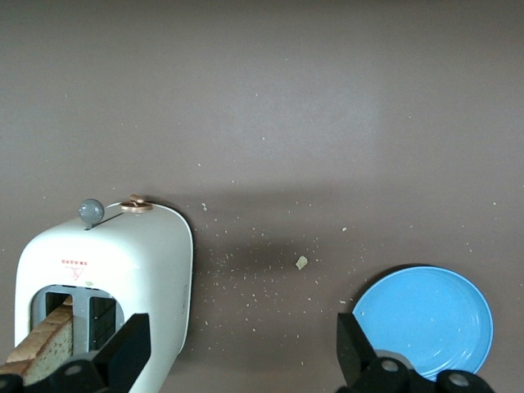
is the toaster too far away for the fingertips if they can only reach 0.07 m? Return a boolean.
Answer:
true
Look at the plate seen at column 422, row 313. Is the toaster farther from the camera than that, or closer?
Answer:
closer
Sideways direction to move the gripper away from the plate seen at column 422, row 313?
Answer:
left
